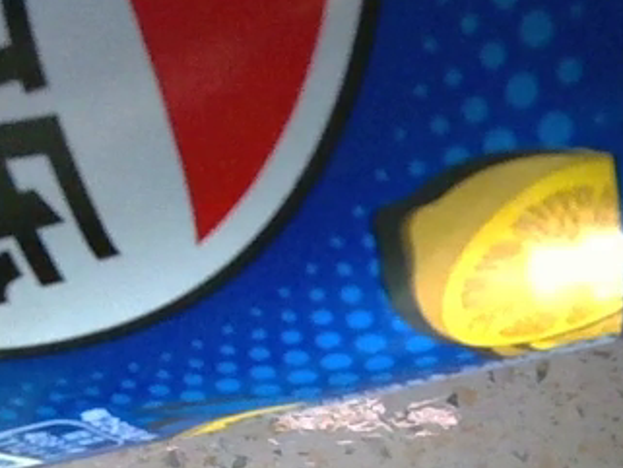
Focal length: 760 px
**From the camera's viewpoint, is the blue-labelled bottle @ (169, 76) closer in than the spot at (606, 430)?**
Yep

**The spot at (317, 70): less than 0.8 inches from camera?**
Nope

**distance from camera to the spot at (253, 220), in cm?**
The camera is 4.6 centimetres from the spot at (253, 220).

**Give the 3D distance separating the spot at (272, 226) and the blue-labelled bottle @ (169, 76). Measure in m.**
Around 0.010 metres.

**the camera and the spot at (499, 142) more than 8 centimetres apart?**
Nope

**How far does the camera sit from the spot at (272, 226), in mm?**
Roughly 46 millimetres from the viewpoint.

